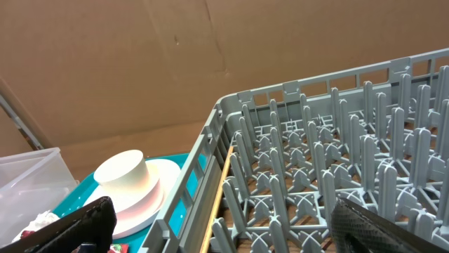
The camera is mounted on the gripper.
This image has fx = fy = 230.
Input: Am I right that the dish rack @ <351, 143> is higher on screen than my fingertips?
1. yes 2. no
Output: 1
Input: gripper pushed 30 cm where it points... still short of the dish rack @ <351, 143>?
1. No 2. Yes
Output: 1
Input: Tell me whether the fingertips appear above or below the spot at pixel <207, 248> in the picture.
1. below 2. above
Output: 2
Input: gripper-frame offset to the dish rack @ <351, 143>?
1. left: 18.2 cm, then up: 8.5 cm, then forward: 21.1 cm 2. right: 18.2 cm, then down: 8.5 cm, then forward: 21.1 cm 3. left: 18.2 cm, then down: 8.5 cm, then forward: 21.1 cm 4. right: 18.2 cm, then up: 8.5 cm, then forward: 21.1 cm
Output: 2
